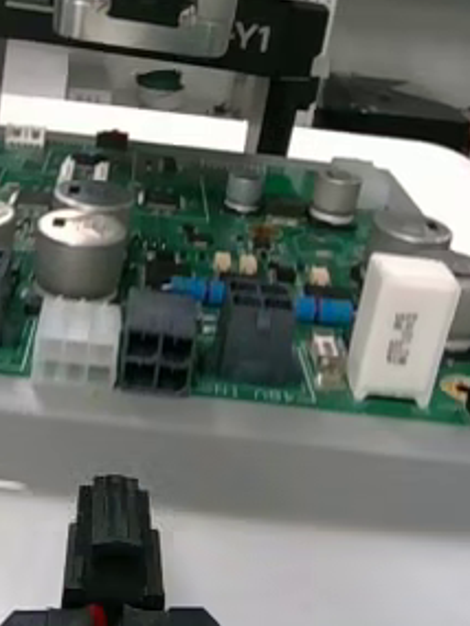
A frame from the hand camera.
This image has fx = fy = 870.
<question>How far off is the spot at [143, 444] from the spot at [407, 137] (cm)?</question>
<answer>About 260.7 cm.</answer>
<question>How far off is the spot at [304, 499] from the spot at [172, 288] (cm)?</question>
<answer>About 5.5 cm.</answer>
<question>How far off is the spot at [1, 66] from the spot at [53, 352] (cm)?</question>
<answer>About 16.5 cm.</answer>
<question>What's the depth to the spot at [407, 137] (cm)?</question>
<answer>About 263.9 cm.</answer>
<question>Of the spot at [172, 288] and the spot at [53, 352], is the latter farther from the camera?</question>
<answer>No.</answer>
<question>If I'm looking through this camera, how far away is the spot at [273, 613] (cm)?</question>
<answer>About 16.9 cm.</answer>
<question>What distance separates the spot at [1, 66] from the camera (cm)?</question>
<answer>About 27.9 cm.</answer>
